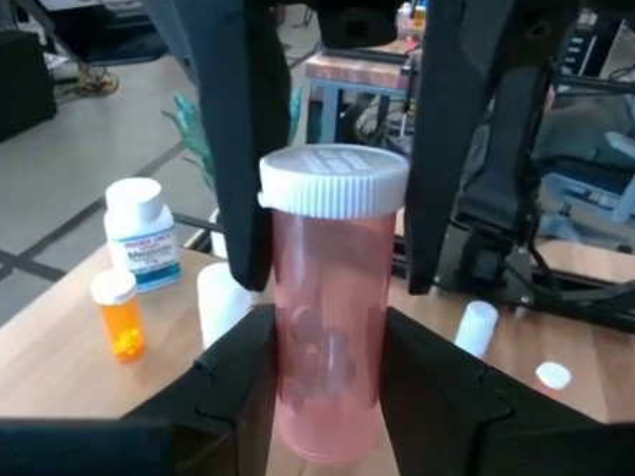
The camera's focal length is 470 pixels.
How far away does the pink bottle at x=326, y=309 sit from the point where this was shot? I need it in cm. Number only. 8.6
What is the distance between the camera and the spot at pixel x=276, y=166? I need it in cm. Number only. 8.2
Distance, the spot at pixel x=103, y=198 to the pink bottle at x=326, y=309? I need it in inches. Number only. 102.4
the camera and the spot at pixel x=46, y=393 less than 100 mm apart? no
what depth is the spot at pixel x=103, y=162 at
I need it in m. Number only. 2.764
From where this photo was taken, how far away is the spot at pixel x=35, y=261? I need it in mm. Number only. 1942
